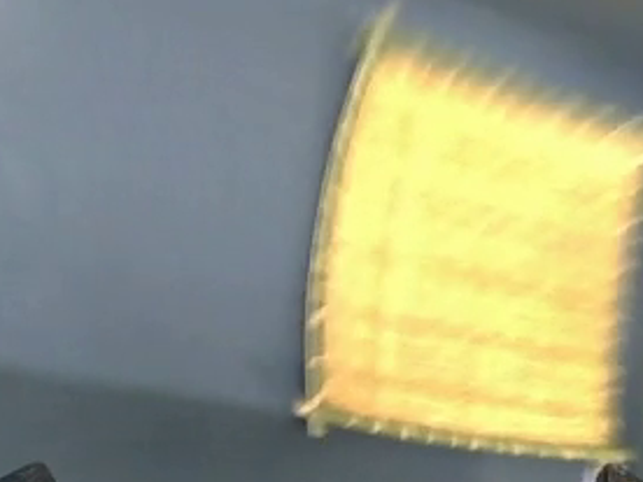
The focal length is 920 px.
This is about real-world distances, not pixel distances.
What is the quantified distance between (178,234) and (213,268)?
0.081 ft

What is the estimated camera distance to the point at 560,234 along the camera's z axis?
0.557m

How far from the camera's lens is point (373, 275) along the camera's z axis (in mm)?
503

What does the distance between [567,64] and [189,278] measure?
0.264 m

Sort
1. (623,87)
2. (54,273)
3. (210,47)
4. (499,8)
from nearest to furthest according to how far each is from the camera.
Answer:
(54,273)
(210,47)
(499,8)
(623,87)

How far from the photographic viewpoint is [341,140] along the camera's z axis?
502 mm

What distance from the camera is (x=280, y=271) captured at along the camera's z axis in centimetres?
48.7

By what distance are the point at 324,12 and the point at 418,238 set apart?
0.428ft

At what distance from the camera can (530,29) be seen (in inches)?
21.19

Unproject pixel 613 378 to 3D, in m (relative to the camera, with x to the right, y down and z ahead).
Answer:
(0.184, 0.086, 0.562)

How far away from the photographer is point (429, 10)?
525 millimetres

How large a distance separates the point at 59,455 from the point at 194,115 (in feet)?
0.593

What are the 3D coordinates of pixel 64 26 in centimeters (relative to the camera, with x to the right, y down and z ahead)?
(-12.1, -9.9, 45.3)

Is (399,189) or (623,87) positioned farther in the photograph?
(623,87)

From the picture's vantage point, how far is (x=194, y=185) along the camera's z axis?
1.550 feet

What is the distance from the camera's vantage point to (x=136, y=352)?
452 millimetres

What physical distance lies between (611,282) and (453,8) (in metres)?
0.193

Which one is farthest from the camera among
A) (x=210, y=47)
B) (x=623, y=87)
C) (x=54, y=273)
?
(x=623, y=87)

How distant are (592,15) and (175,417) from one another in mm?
312

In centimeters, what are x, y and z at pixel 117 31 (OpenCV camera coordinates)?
(-9.8, -9.9, 46.4)

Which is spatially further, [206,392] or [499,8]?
[499,8]

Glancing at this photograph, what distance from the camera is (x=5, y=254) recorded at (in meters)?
0.432

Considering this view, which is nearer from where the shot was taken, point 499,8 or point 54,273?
point 54,273
